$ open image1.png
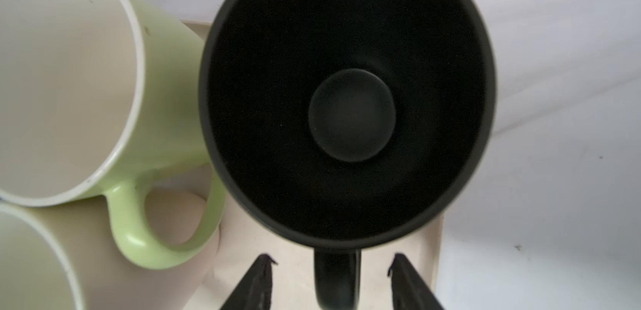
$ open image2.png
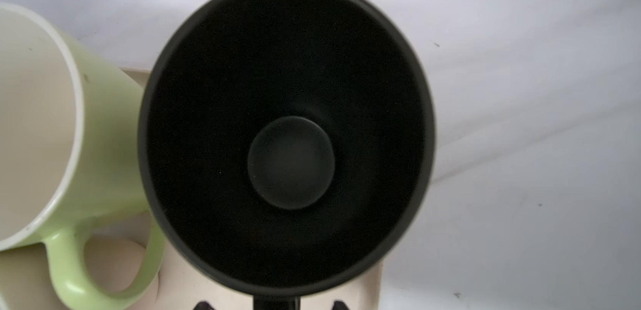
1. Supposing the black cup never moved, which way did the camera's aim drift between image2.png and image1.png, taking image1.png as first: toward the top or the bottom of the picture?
the top
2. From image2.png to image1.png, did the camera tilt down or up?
down
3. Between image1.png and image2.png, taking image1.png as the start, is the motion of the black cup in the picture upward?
no
